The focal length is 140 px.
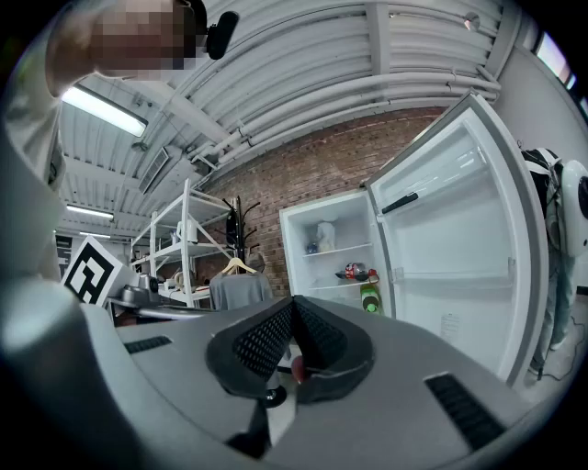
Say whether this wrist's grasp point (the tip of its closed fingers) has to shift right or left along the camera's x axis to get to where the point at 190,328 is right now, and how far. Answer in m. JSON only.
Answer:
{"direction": "left", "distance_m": 0.043}

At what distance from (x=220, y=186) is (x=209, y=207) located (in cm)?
67.4

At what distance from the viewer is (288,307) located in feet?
0.317

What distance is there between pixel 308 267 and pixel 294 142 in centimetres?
138.8

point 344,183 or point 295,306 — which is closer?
point 295,306

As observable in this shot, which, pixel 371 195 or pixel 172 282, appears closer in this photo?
pixel 371 195

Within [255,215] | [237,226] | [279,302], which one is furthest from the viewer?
[255,215]

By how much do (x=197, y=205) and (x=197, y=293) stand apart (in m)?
0.852

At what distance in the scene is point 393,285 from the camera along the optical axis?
0.436 metres

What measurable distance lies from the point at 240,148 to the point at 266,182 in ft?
1.690

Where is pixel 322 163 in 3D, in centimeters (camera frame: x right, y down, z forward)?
(28.0, -67.7, 128.2)

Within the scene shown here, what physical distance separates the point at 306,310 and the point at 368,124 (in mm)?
1748

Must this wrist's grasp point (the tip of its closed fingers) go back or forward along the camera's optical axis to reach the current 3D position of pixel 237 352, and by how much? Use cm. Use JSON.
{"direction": "back", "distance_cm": 6.0}

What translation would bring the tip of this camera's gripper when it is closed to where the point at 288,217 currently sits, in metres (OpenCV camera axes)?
(-0.028, -0.133, 0.627)

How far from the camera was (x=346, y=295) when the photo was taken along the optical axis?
3.113 feet

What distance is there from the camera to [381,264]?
1.889 ft

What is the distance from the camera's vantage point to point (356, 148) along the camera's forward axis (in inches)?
45.97

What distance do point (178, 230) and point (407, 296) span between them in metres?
1.730

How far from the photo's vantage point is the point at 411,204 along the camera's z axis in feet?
1.055

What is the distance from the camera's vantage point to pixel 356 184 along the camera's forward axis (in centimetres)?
113.8

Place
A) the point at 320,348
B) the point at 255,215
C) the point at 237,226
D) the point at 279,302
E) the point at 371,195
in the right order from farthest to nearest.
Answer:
the point at 255,215 → the point at 237,226 → the point at 371,195 → the point at 279,302 → the point at 320,348

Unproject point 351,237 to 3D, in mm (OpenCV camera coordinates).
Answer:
(422, 38, 991)

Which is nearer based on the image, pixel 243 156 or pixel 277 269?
pixel 277 269

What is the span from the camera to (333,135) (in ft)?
4.185

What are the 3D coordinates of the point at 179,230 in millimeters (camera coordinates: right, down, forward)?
(-1133, -13, 1145)

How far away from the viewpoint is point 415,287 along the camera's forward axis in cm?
34.5

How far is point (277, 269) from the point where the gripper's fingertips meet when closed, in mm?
1283
